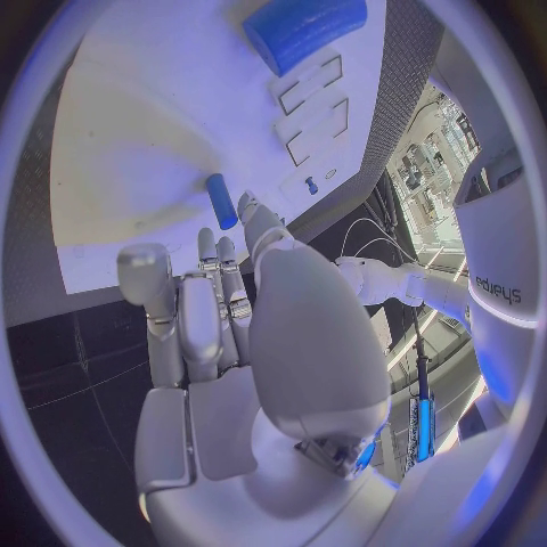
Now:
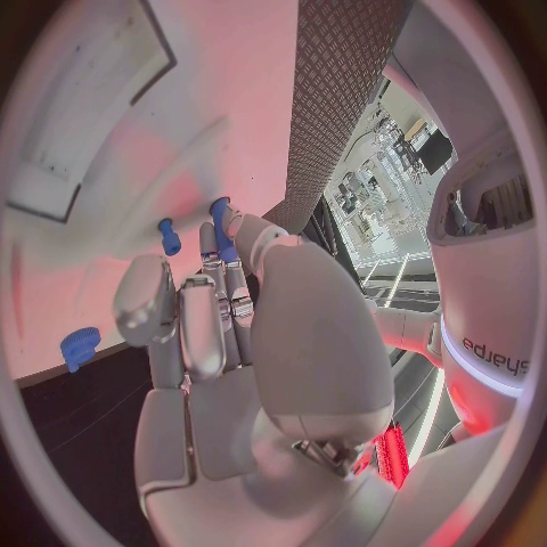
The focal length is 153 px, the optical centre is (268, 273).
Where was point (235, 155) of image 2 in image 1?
[342, 150]
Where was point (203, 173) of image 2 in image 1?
[329, 158]
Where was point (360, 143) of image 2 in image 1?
[423, 113]
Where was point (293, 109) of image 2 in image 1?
[370, 126]
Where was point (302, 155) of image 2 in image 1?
[372, 146]
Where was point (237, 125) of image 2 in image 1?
[346, 138]
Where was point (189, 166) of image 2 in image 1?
[326, 155]
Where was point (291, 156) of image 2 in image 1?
[366, 148]
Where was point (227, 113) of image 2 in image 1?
[344, 134]
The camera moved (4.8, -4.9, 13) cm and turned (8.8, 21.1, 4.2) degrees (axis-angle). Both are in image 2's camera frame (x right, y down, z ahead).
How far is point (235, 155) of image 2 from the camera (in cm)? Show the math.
Same point in image 1: (342, 150)
Lens distortion: too large to triangulate
Estimated depth ≈ 10.1 cm
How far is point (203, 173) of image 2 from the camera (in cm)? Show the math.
Same point in image 1: (329, 158)
Lens distortion: too large to triangulate
Estimated depth ≈ 9.4 cm
